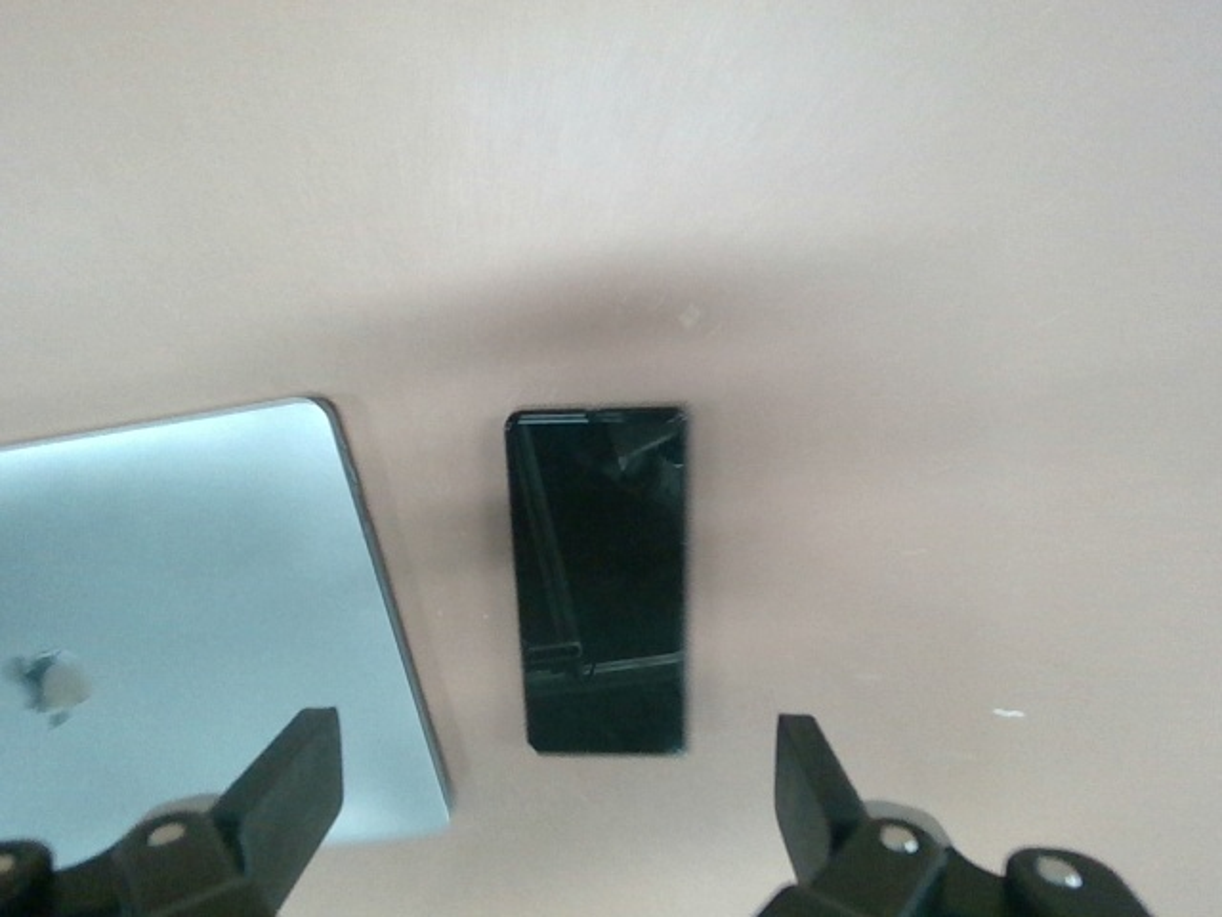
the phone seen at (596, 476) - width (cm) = 7
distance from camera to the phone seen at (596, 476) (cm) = 29
